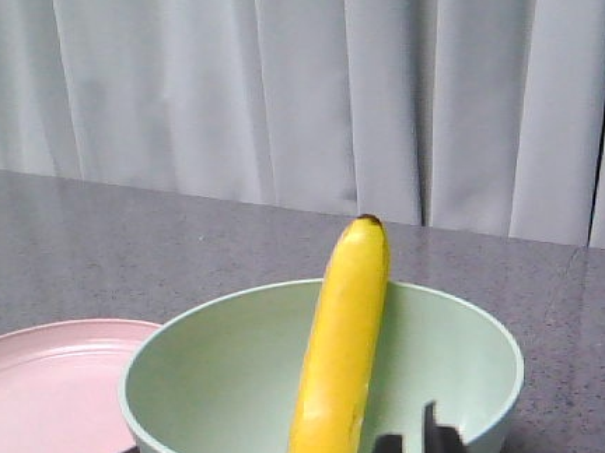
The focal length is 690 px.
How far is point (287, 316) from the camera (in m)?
0.438
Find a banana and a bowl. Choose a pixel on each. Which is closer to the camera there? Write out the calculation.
Banana: pixel (324, 434), depth ≈ 36.8 cm
Bowl: pixel (209, 387), depth ≈ 40.5 cm
Compare the depths: 36.8 < 40.5
Closer to the camera: banana
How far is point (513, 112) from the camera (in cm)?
76.2
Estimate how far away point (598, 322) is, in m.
0.608
